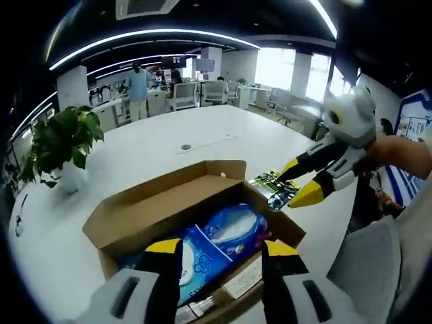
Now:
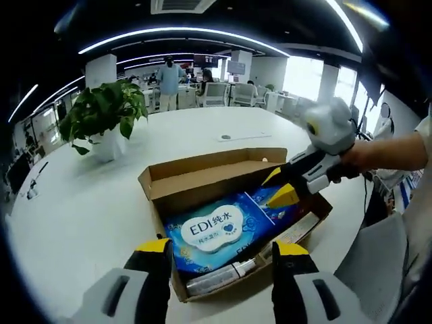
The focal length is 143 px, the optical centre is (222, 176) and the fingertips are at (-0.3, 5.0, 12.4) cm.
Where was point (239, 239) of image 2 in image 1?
[191, 281]
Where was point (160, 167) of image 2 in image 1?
[113, 199]
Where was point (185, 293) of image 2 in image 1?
out of view
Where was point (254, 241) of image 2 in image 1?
[207, 283]
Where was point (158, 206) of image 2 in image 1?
[107, 252]
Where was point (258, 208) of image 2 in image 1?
[210, 243]
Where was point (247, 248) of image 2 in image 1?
[200, 290]
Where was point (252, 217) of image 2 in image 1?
[204, 254]
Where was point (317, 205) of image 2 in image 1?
[286, 231]
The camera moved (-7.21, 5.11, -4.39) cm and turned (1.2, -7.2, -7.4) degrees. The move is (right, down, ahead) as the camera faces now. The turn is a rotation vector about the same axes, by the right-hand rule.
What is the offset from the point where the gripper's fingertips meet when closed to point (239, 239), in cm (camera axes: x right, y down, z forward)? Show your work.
In image 1: (191, 281)
Lens distortion: too large to triangulate
Depth ≈ 20.9 cm
Right of the camera ≈ 2.7 cm
Down from the camera ≈ 10.0 cm
From the fingertips = (right, down, depth) − fingertips = (2.7, 10.0, 20.9) − (-0.3, 5.0, 12.4) = (3.0, 5.0, 8.5) cm
Between the fingers? no
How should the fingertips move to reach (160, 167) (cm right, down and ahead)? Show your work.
In image 1: (113, 199)
Lens distortion: too large to triangulate
Depth ≈ 33.2 cm
Right of the camera ≈ -15.6 cm
Down from the camera ≈ -2.3 cm
From the fingertips = (right, down, depth) − fingertips = (-15.6, -2.3, 33.2) − (-0.3, 5.0, 12.4) = (-15.3, -7.3, 20.8) cm
Between the fingers? no
